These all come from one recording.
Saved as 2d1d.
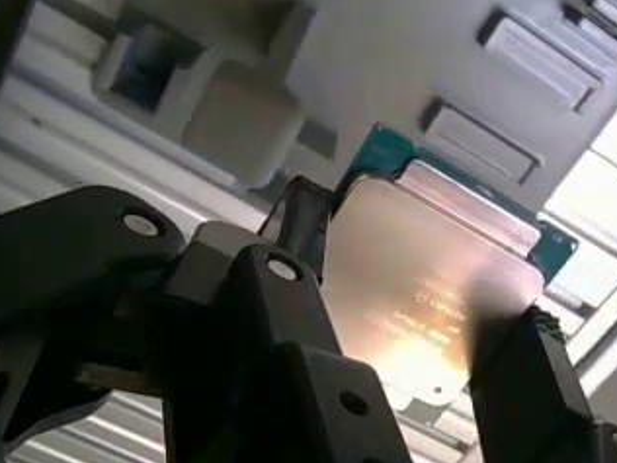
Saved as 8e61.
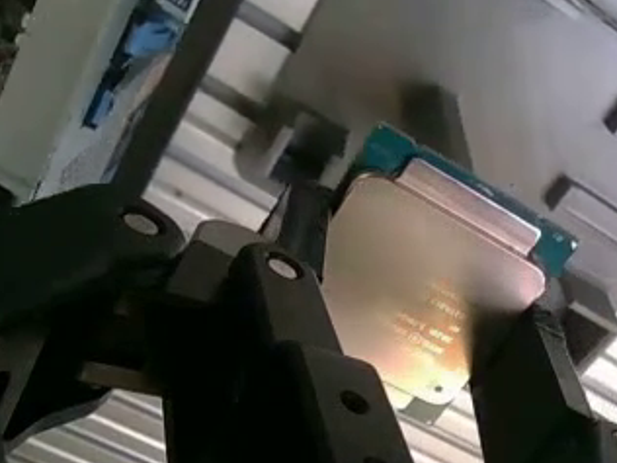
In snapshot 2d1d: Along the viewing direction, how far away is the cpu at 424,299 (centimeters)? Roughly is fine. Roughly 14 cm.
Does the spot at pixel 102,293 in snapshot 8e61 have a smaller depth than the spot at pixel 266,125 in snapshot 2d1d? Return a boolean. True
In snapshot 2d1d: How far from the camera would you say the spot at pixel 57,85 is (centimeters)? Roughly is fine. Roughly 39 cm.
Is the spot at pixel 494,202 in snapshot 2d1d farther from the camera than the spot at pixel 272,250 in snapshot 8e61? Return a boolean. True
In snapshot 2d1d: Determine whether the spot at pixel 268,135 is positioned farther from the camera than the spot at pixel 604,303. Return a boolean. False
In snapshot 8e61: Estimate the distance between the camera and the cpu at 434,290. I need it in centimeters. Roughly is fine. Roughly 14 cm.
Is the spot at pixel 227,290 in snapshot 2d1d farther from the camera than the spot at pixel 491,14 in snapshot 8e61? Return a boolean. False
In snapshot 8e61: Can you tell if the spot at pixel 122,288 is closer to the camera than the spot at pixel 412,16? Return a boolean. True
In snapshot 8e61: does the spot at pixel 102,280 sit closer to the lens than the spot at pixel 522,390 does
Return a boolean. True
